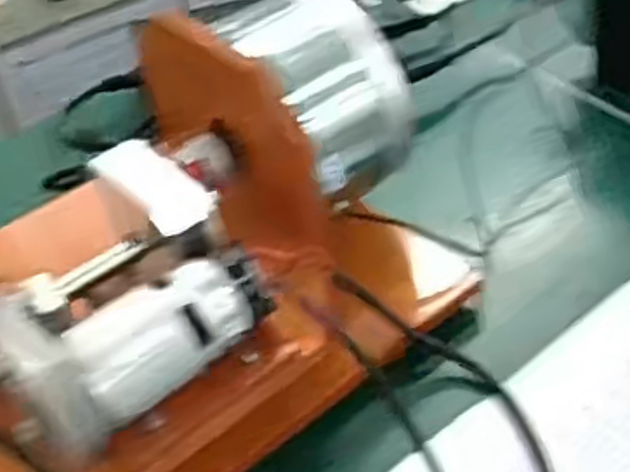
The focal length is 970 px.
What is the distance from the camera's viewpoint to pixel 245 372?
426mm

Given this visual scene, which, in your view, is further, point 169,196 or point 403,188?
point 403,188

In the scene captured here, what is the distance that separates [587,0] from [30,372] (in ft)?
1.511

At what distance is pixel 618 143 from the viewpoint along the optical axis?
660 mm

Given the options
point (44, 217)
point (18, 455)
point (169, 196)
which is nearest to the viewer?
point (18, 455)

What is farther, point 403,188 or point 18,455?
point 403,188

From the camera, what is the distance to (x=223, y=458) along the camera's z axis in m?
0.420

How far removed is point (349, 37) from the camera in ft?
1.641

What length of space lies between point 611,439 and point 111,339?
9.10 inches

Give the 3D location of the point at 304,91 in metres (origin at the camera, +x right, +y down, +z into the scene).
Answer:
(-0.004, -0.070, 0.471)

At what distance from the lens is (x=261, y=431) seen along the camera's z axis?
1.420 ft

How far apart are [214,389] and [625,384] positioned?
19.8 centimetres

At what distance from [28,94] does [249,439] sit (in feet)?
2.438

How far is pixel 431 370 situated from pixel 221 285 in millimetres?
135

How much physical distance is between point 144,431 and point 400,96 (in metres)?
0.210

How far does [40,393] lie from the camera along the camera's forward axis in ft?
1.202

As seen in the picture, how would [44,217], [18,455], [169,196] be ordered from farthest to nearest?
1. [44,217]
2. [169,196]
3. [18,455]

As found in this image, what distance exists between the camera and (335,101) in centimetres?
47.5

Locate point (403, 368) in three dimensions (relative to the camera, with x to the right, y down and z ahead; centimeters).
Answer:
(4.6, 6.8, 49.0)

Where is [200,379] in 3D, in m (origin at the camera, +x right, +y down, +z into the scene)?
(-0.048, 0.061, 0.417)

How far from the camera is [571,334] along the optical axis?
491 millimetres

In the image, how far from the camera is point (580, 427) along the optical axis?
0.446 metres
